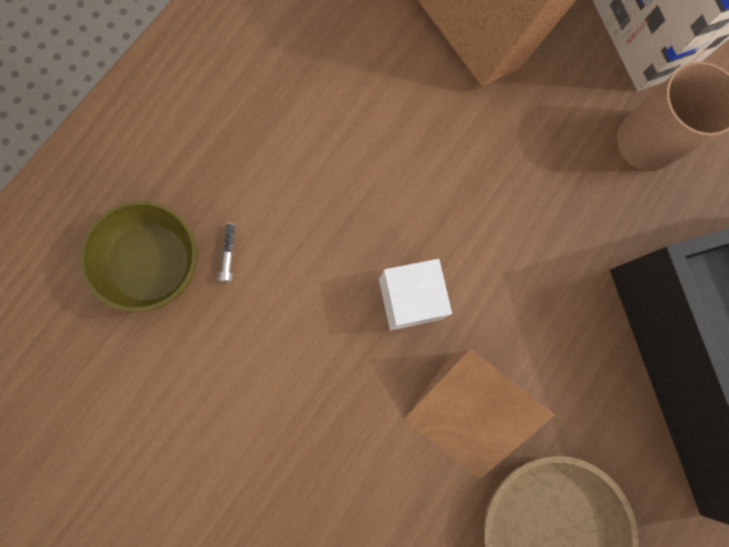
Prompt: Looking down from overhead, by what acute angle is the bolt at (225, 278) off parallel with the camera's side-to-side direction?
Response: about 86 deg

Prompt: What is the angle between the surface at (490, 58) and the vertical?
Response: about 16 deg

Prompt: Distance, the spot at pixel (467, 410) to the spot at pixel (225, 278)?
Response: about 16.3 cm

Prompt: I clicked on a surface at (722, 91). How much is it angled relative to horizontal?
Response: about 89 deg

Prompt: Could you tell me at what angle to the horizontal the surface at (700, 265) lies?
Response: about 0 deg

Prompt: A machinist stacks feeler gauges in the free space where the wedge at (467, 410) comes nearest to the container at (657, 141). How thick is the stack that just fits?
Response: about 17.6 cm

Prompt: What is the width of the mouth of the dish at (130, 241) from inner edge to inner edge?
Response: about 6.1 cm

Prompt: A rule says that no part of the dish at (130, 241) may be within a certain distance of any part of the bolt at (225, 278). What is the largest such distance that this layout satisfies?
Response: about 1.4 cm

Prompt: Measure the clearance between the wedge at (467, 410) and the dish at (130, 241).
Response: about 15.2 cm

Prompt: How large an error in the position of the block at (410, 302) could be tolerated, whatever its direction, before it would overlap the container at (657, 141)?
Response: about 15.5 cm

